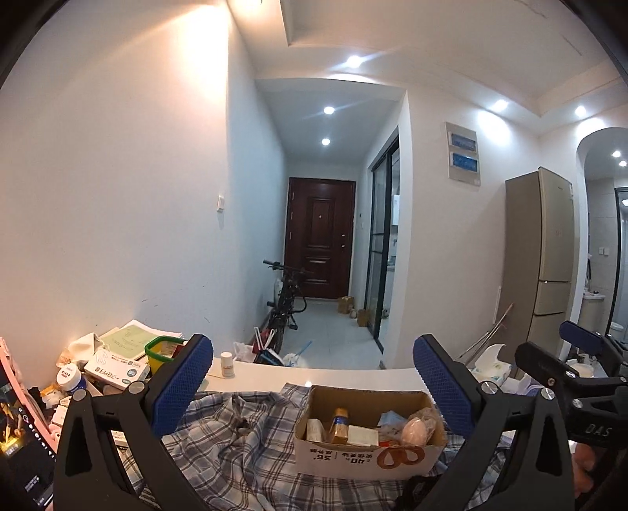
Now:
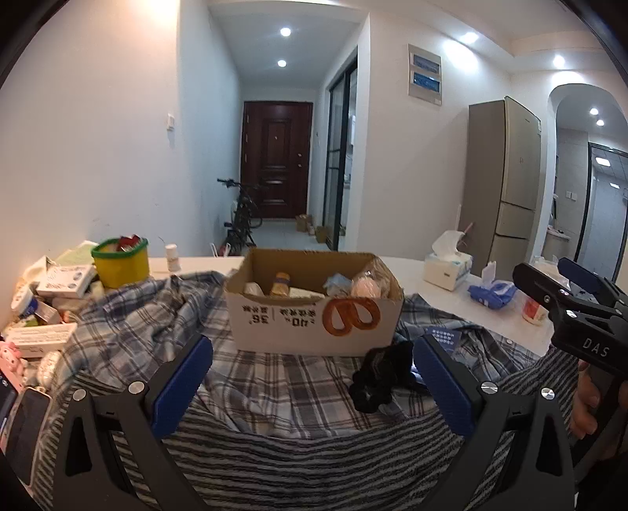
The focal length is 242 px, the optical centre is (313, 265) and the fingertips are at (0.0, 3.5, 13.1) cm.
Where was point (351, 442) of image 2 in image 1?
out of view
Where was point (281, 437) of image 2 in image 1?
out of view
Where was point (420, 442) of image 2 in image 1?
out of view
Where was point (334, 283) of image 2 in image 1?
[387, 423]
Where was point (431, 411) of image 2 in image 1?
out of view
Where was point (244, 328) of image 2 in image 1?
[308, 461]
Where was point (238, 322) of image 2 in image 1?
[303, 457]
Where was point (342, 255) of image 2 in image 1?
[395, 393]
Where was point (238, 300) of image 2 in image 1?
[307, 445]
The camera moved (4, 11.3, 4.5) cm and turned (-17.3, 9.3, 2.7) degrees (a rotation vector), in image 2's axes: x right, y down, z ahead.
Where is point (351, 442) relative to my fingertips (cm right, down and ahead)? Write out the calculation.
In image 1: out of view, so can't triangulate
Depth ≈ 17.0 cm
Right of the camera ≈ 3.3 cm
Down from the camera ≈ 15.6 cm
From the fingertips = (right, down, depth) − fingertips = (3.3, 15.6, 17.0) − (0.0, 3.5, 13.1) = (3.3, 12.1, 3.9) cm
Between the fingers? no
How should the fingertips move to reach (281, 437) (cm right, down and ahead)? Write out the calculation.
In image 1: out of view, so can't triangulate
Depth ≈ 17.7 cm
Right of the camera ≈ -2.9 cm
Down from the camera ≈ 15.5 cm
From the fingertips = (right, down, depth) − fingertips = (-2.9, 15.5, 17.7) − (0.0, 3.5, 13.1) = (-2.9, 12.0, 4.6) cm
Between the fingers? no
